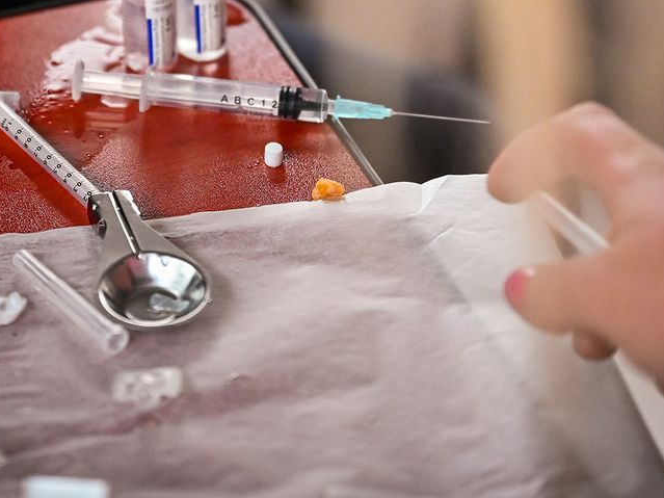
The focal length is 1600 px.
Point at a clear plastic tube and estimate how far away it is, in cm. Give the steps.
Pixel: (71, 304)
Endpoints: (14, 254), (123, 348)
Size in pixels = sqrt((123 - 14)^2 + (348 - 254)^2) = 144 px
Physical size ≈ 3.9 cm
Depth = focal length * physical size / size in pixels = 1600 * 3.9 / 144 = 43.3 cm
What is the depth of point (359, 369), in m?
0.413
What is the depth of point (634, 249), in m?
0.408
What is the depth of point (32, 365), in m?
0.416
